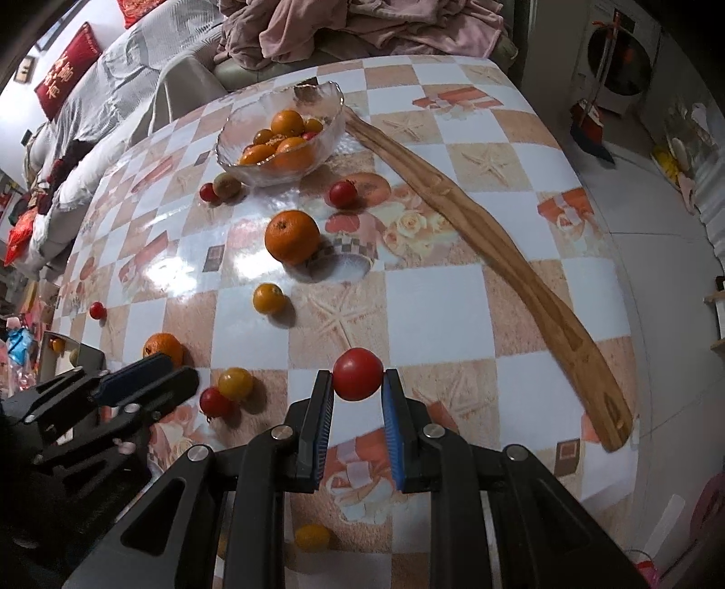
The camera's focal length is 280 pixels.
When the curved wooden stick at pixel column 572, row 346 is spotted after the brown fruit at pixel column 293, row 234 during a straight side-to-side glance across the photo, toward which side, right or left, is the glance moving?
right
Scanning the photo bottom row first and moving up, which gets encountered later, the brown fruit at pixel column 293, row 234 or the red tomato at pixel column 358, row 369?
the brown fruit
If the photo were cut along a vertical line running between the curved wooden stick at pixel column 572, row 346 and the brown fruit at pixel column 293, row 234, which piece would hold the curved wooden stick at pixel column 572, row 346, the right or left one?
right
